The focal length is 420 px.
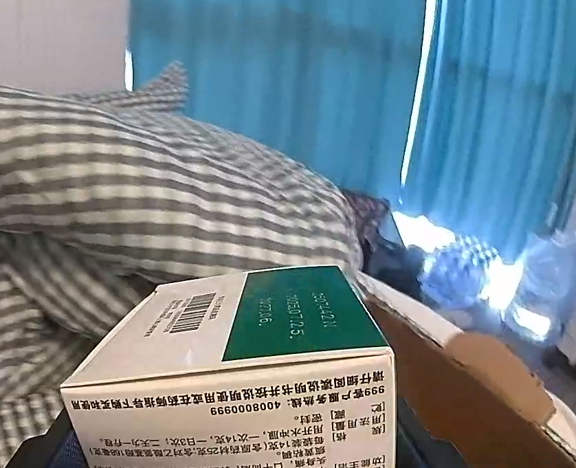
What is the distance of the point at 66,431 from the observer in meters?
0.081

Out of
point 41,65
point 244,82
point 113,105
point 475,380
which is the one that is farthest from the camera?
point 244,82

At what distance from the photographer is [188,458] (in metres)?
0.083

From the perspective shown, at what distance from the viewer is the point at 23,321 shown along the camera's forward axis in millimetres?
373

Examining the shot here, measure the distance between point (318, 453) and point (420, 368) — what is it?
10.96 inches

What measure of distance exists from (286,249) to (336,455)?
10.80 inches

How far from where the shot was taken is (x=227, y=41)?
142.8 centimetres

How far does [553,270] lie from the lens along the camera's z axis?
1.507 m

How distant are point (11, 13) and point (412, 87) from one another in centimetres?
191.4

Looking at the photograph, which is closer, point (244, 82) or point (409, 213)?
point (244, 82)

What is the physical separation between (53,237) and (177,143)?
0.134 meters

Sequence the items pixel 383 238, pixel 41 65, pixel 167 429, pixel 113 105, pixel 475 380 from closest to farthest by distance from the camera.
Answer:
1. pixel 167 429
2. pixel 475 380
3. pixel 113 105
4. pixel 41 65
5. pixel 383 238

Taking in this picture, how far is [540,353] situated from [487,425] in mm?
1575

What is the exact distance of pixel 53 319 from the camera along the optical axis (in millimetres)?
370

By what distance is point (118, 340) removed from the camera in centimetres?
10.7

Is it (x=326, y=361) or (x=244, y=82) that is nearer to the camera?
(x=326, y=361)

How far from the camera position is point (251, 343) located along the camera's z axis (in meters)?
0.096

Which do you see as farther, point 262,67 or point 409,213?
point 409,213

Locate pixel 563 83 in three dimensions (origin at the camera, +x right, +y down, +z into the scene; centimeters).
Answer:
(129.9, -73.6, 159.2)

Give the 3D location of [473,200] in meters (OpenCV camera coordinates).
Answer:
(1.013, -0.203, 2.157)

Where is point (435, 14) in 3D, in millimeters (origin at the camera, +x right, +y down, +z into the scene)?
(821, -1202, 1995)

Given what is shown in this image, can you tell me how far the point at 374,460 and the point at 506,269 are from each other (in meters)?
2.014

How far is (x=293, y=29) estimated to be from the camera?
1.591 meters
